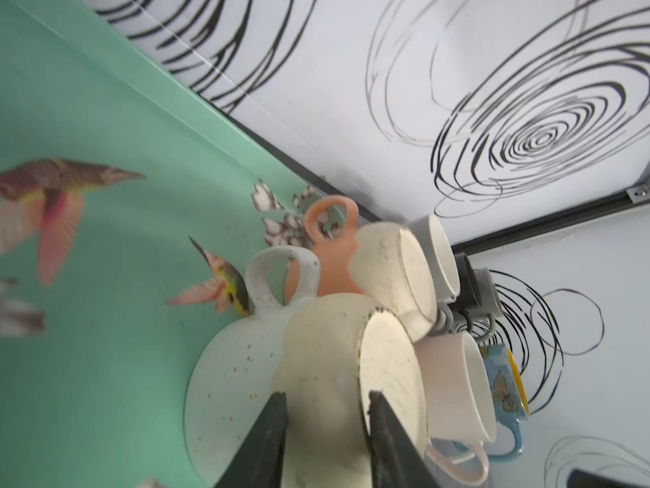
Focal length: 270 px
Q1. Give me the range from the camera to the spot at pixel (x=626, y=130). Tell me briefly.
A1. Close to 37.3 cm.

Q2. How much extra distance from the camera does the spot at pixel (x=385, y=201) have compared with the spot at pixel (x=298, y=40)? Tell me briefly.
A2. Approximately 23.7 cm.

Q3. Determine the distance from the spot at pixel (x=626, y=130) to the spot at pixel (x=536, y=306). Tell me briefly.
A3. Estimated: 35.5 cm.

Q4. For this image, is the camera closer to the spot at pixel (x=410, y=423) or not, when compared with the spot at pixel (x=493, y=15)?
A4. Yes

